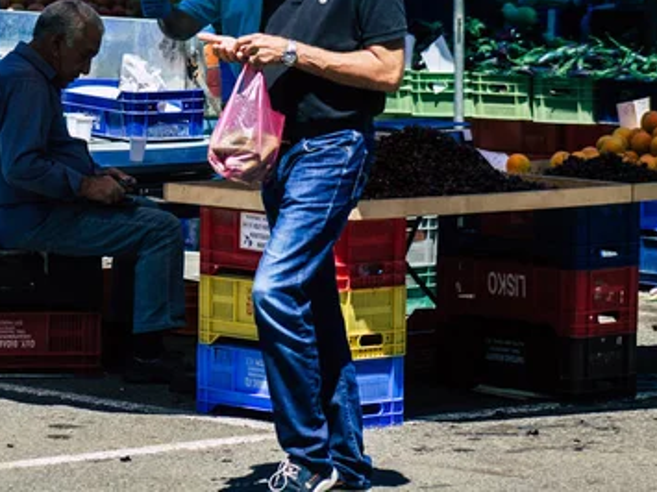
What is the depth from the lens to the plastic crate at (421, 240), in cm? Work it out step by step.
Opposite edges: (423, 217), (421, 267)
Real size across the line of sight ≈ 21.9 cm
Size in the image = √((423 − 421)² + (267 − 217)²) = 50 px
Focal length ≈ 3790 px
Distance = focal length × real size ÷ size in the image = 3790 × 21.9 ÷ 50 = 1660.0 cm
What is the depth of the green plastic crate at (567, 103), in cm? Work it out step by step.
Opposite edges: (532, 100), (594, 100)
Real size across the line of sight ≈ 33.5 cm
Size in the image = 594 − 532 = 62 px
Distance = focal length × real size ÷ size in the image = 3790 × 33.5 ÷ 62 = 2047.8 cm
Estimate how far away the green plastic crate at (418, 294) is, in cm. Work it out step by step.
Opposite edges: (410, 266), (411, 315)
Real size across the line of sight ≈ 21.5 cm
Size in the image = √((411 − 410)² + (315 − 266)²) = 49 px
Distance = focal length × real size ÷ size in the image = 3790 × 21.5 ÷ 49 = 1663.0 cm
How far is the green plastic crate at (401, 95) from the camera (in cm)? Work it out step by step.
Opposite edges: (406, 70), (397, 116)
Real size across the line of sight ≈ 26.8 cm
Size in the image = √((406 − 397)² + (116 − 70)²) = 47 px
Distance = focal length × real size ÷ size in the image = 3790 × 26.8 ÷ 47 = 2161.1 cm
